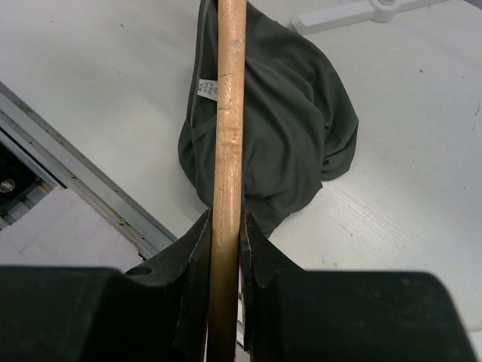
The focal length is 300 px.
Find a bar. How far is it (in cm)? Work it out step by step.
Pixel: (227, 113)
Endpoints: (214, 180), (242, 181)
Apparent size = √((242 − 214)² + (181 − 180)²) = 28 px
Physical size ≈ 1.2 cm
Depth = focal length × physical size / apparent size = 300 × 1.2 / 28 = 12.9 cm
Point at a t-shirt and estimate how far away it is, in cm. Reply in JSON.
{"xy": [294, 128], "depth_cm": 38.7}
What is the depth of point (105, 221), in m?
0.393
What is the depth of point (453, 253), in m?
0.400
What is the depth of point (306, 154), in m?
0.395
